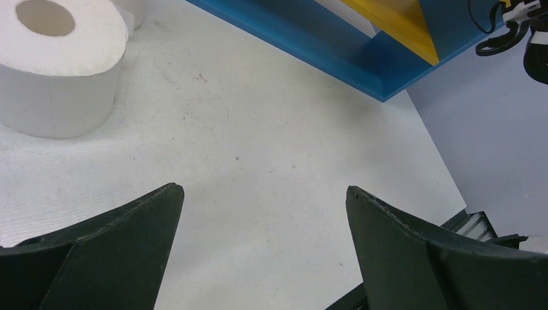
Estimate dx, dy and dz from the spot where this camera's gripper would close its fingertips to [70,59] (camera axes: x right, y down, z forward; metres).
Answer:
(-0.148, -0.092, 0.060)

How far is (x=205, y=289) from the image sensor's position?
29.4cm

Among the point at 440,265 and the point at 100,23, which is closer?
the point at 440,265

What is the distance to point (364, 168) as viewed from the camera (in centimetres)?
51.7

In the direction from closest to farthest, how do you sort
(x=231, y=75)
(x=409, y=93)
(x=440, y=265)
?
(x=440, y=265) < (x=231, y=75) < (x=409, y=93)

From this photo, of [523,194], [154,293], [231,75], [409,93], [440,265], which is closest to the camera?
[440,265]

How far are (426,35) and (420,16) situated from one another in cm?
5.7

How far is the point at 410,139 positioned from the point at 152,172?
57.6cm

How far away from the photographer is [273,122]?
44.1cm

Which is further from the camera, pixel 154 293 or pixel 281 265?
pixel 281 265

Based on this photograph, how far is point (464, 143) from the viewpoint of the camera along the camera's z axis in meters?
0.70

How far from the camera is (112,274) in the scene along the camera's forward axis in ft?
0.28

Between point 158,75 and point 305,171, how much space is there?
0.816 feet

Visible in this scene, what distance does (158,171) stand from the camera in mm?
315

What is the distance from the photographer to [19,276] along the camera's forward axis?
5.5 cm

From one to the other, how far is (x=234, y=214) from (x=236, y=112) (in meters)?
0.15

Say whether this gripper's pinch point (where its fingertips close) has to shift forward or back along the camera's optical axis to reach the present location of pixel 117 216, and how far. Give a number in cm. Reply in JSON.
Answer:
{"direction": "back", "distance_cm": 5.3}

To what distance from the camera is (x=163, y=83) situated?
0.36m

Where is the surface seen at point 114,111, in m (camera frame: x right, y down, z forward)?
(-0.179, -0.054, 0.315)

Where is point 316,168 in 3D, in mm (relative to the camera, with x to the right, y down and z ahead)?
(71, 16, 452)

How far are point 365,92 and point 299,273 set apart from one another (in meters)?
0.43

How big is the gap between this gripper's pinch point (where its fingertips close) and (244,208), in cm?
21.3

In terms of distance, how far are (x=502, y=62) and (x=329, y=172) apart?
515 millimetres

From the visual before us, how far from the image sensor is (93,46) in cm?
22.3

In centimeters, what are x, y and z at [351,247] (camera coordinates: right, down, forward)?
(12.1, 13.6, 42.6)

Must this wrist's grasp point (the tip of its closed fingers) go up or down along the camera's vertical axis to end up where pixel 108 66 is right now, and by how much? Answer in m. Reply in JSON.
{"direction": "up", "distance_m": 0.091}
